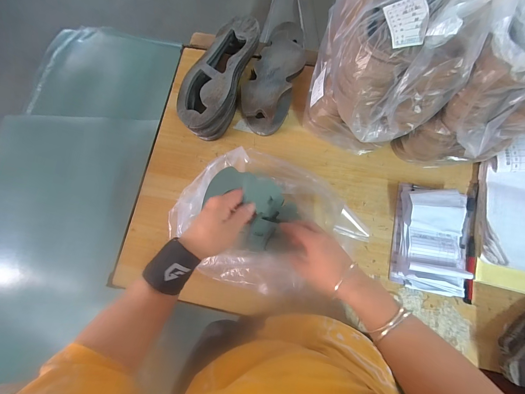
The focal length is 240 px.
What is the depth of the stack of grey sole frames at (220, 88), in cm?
55.4
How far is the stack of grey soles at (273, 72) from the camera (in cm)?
56.5
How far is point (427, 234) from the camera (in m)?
0.465
